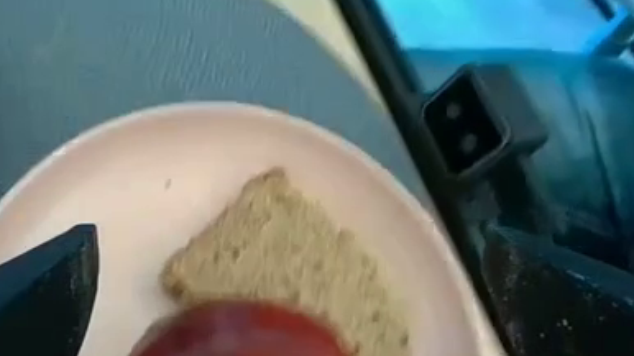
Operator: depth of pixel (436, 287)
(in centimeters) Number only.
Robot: 23.3
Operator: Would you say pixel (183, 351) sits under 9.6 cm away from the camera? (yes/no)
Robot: no
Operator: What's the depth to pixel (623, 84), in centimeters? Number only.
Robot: 68.6
